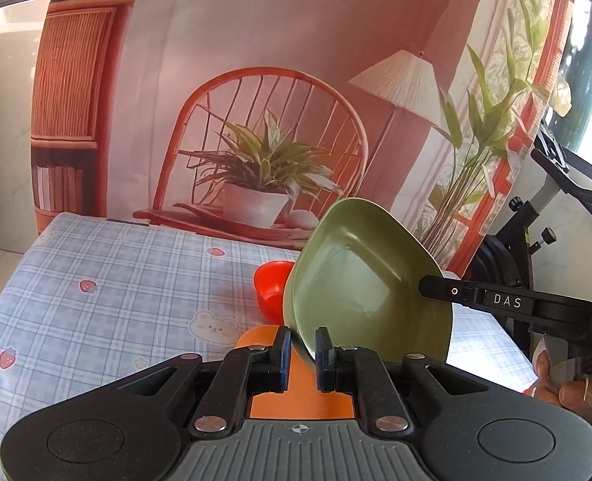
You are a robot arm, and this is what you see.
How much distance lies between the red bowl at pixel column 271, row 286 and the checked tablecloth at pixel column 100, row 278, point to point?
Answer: About 24.0 centimetres.
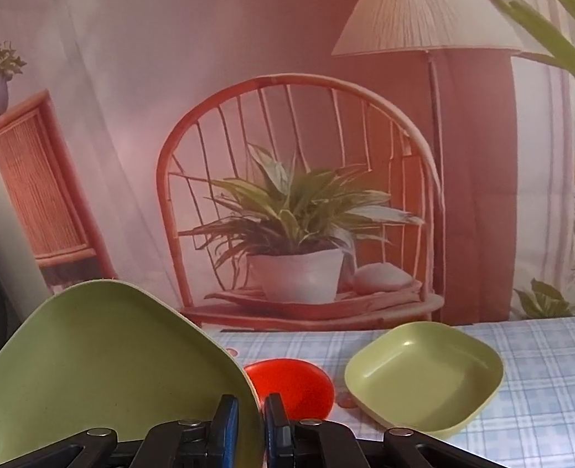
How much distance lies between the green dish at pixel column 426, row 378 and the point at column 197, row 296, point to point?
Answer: About 41.3 centimetres.
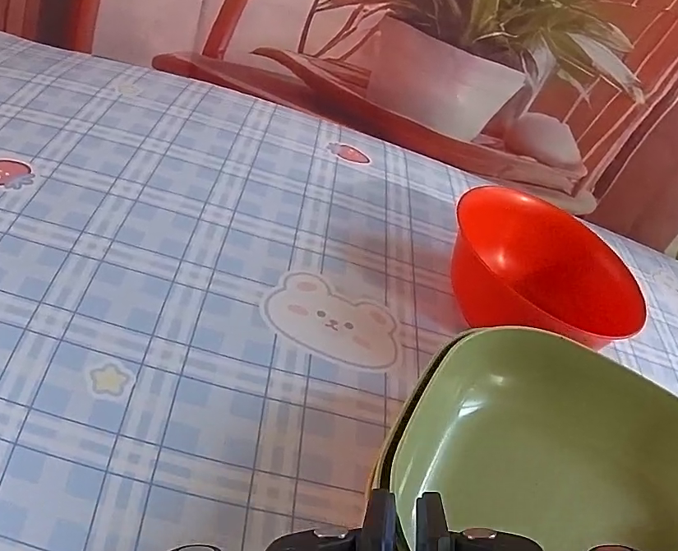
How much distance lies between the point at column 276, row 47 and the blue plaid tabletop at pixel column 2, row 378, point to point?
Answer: About 38.7 centimetres.
